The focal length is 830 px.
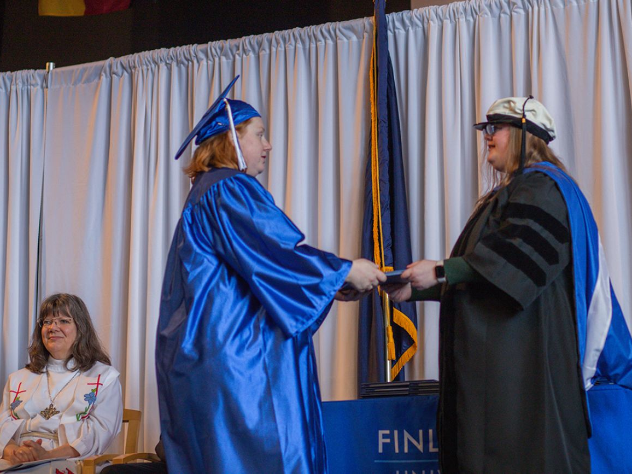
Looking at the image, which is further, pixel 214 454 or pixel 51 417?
pixel 51 417

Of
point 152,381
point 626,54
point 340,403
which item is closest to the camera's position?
point 340,403

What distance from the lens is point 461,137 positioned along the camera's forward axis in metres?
4.08

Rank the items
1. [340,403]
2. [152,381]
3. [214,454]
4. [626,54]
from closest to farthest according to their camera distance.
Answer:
[214,454], [340,403], [626,54], [152,381]

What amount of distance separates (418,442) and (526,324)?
27.5 inches

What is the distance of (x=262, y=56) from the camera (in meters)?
4.58

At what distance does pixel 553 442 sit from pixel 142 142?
310cm

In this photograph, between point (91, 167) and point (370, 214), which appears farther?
point (91, 167)

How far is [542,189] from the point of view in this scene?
8.62ft

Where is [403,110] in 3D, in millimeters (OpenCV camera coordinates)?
(452, -653, 4258)

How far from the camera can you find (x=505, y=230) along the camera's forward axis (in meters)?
2.63

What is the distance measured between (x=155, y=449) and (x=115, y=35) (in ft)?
8.68

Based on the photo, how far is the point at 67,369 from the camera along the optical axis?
13.2 ft

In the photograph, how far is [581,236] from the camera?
261 centimetres

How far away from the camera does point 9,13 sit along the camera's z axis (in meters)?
5.43

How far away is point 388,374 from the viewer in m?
3.85

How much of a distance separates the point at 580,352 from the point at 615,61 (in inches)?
73.1

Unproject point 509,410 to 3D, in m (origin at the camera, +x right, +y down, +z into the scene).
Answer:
(0.58, 0.52, 2.49)

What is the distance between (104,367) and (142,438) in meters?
0.65

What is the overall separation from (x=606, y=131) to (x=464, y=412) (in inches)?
69.9

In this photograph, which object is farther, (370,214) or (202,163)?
(370,214)

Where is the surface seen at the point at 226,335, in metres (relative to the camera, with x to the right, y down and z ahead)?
(-0.26, 0.29, 2.44)

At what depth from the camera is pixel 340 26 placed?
436cm
